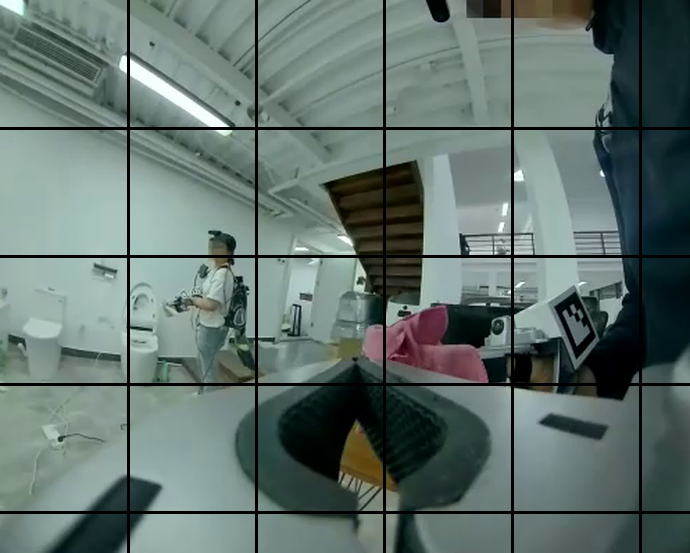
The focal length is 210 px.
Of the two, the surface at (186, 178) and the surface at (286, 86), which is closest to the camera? The surface at (286, 86).
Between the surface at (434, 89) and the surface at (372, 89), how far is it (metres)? About 0.53 meters.
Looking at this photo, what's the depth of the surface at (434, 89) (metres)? About 1.29 meters.
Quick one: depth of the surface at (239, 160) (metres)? About 2.63 meters.
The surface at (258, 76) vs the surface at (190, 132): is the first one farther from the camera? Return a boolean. False
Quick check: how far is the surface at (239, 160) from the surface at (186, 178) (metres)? About 0.81 meters.
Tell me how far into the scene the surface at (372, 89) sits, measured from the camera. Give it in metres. About 1.40 meters.
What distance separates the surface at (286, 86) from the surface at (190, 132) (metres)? About 1.78 meters.
